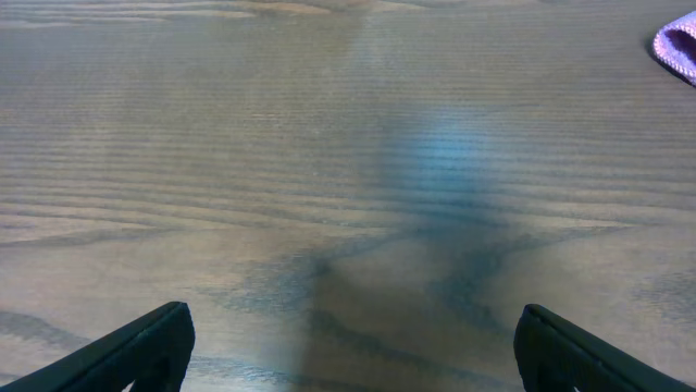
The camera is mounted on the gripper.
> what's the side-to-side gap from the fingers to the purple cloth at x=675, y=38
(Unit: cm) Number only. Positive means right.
21
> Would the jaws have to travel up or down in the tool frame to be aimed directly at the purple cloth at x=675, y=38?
up
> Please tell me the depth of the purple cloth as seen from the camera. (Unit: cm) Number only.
23
